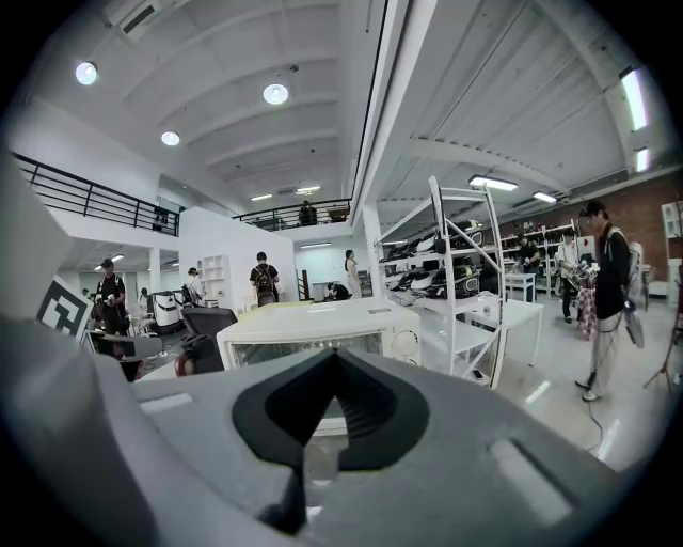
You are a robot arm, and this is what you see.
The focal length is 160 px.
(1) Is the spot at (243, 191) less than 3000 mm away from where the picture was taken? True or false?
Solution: False
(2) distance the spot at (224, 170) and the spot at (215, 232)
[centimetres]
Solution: 345.1 cm
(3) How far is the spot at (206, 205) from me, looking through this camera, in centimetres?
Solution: 565.3 cm
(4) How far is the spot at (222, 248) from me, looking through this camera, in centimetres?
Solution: 368.8 cm
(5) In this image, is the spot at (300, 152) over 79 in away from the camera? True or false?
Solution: True
